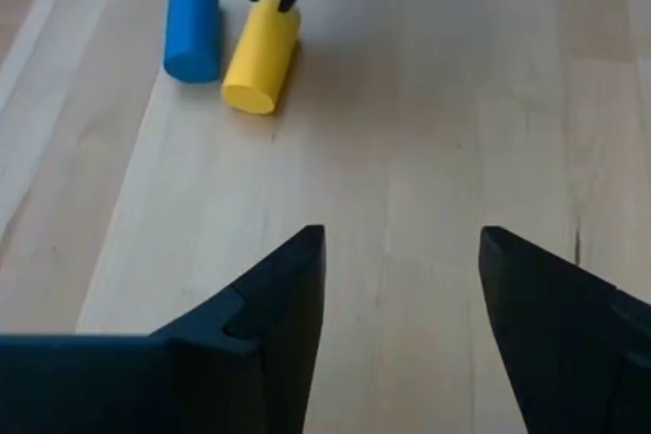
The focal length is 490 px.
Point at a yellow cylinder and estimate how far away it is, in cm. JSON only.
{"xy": [269, 35], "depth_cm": 26.3}
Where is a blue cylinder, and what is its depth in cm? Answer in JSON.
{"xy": [192, 46], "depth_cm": 26.1}
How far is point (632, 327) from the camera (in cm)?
6.2
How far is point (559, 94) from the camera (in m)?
0.282
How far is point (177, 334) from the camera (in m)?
0.061
